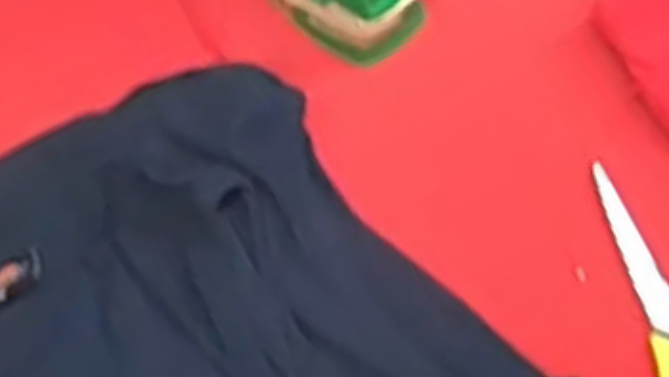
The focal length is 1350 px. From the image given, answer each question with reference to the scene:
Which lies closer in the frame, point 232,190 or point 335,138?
point 232,190

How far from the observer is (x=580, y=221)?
727 millimetres

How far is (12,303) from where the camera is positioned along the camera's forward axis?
2.289ft

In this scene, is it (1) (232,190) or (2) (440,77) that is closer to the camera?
(1) (232,190)

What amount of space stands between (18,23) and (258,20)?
0.444 ft

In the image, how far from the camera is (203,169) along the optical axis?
27.17 inches

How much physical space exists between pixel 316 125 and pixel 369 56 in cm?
4.9

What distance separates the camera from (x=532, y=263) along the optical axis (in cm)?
72.5

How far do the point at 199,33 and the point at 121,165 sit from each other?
0.108 metres

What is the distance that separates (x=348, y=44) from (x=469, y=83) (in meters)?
0.073

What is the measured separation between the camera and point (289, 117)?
2.373 feet

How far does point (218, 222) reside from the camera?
2.250ft

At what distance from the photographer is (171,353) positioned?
682 mm

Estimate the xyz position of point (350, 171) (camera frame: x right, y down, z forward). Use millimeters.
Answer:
(9, -10, 756)

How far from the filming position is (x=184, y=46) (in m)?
0.783

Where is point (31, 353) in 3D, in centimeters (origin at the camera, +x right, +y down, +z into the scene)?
(-15.2, 8.3, 69.2)

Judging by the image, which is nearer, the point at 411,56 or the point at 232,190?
the point at 232,190

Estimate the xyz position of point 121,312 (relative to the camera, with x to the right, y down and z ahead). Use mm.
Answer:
(-107, 63, 694)

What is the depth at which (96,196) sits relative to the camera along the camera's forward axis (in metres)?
0.716

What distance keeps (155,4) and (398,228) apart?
192 millimetres

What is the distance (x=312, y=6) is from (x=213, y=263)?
0.156 metres
